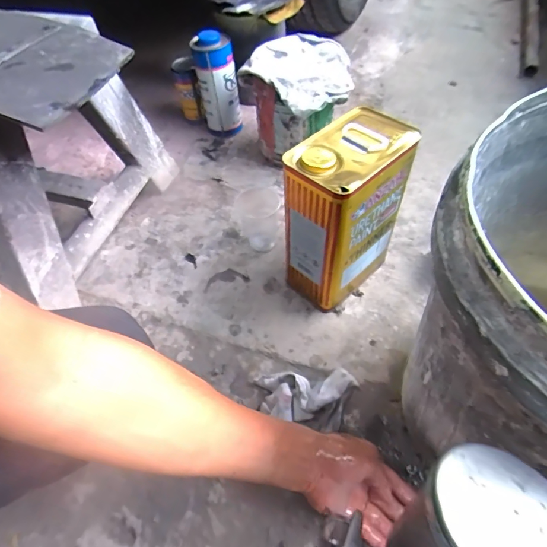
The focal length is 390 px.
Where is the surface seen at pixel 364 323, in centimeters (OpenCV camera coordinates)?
(14.4, 7.8, 61.5)

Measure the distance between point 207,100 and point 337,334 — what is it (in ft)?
1.98

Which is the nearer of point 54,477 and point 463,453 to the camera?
point 463,453

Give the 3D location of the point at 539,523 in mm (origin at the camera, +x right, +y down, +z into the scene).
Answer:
(137, 129, 200)

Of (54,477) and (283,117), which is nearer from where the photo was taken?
(54,477)

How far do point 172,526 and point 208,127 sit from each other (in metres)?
0.81

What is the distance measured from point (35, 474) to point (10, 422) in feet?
0.42

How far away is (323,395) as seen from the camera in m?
0.51

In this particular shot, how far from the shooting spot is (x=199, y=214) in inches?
31.11

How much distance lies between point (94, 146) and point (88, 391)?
0.84 m

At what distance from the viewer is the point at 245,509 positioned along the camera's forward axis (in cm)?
48.4

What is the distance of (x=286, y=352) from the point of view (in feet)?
1.95

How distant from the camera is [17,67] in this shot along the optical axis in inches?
18.39

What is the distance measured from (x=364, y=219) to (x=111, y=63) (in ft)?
1.24

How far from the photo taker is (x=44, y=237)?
566mm

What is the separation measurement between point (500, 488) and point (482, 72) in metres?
1.10

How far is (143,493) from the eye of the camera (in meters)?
0.50

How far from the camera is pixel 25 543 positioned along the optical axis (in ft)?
1.58

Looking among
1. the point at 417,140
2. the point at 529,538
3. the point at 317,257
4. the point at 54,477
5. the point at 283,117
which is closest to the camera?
the point at 529,538

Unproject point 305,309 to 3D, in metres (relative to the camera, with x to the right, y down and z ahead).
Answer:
(0.052, 0.060, 0.638)

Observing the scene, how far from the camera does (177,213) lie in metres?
0.79

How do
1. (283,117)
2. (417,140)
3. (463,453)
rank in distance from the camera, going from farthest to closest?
1. (283,117)
2. (417,140)
3. (463,453)

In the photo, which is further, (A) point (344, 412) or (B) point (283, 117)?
(B) point (283, 117)
